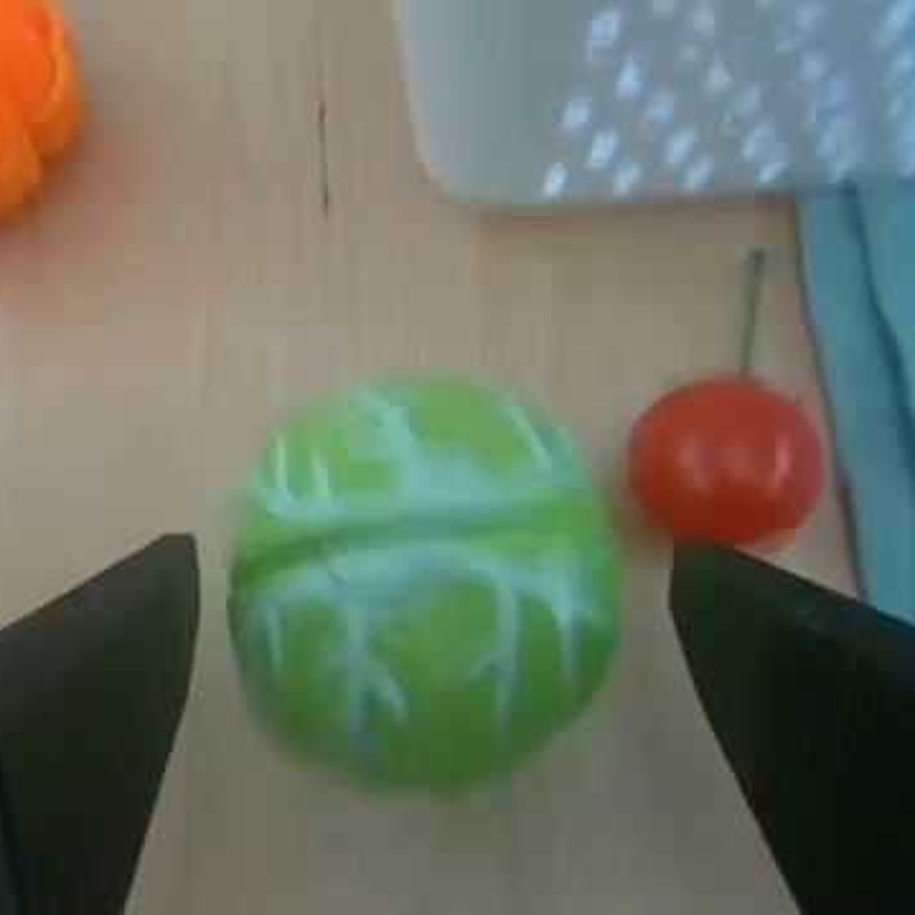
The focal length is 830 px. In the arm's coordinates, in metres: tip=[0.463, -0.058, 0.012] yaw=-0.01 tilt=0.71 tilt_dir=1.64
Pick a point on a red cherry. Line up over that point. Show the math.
Red cherry: at (725, 458)
Where the gripper would land: (426, 589)
Gap right in the image ≈ 0.041 m
Gap up in the image ≈ 0.017 m
Image right, in the arm's axes = (cos(yaw), sin(yaw)) = (cos(-0.01), sin(-0.01)) = (1.000, -0.010)
Image up, in the arm's axes = (-sin(yaw), cos(yaw)) = (0.010, 1.000)
Move = gap right · image right + gap up · image up = 0.041 · (1.000, -0.010) + 0.017 · (0.010, 1.000) = (0.041, 0.017) m
Target = tip + move = (0.463, -0.058) + (0.041, 0.017) = (0.504, -0.041) m
Distance to move = √(0.041² + 0.017²) = 0.044 m
Lined up already (within 0.02 m)? 0.044 ≥ 0.02, so no
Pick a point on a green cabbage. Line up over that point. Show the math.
Green cabbage: at (423, 583)
Where the gripper would land: (426, 589)
Gap right in the image ≈ -0.001 m
Gap up in the image ≈ -0.003 m
Image right, in the arm's axes = (cos(yaw), sin(yaw)) = (cos(-0.01), sin(-0.01)) = (1.000, -0.010)
Image up, in the arm's axes = (-sin(yaw), cos(yaw)) = (0.010, 1.000)
Move = gap right · image right + gap up · image up = -0.001 · (1.000, -0.010) + (-0.003) · (0.010, 1.000) = (-0.001, -0.003) m
Target = tip + move = (0.463, -0.058) + (-0.001, -0.003) = (0.462, -0.061) m
Distance to move = √((-0.001)² + (-0.003)²) = 0.003 m
Lined up already (within 0.02 m)? 0.003 < 0.02, so yes
